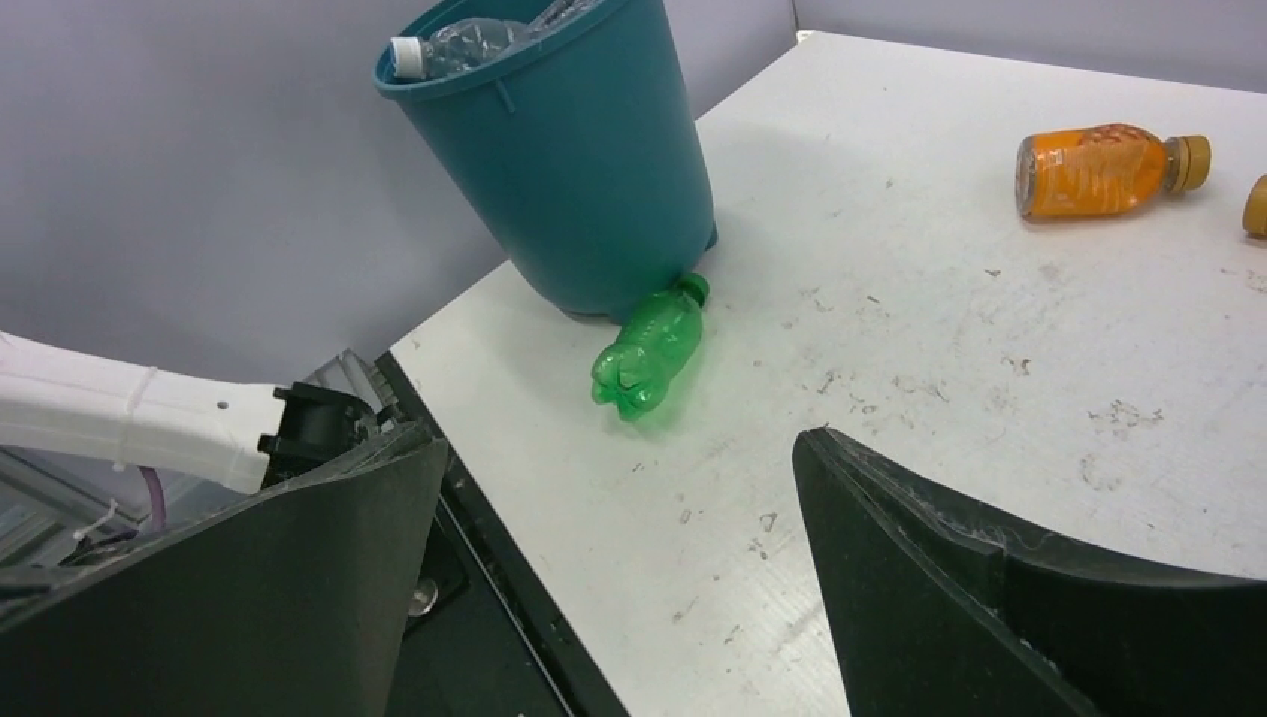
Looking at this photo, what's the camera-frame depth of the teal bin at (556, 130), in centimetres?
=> 45.4 cm
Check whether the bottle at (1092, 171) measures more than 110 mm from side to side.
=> no
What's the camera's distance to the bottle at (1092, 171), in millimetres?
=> 480 mm
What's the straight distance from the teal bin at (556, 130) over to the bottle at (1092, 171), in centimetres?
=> 39.9 cm
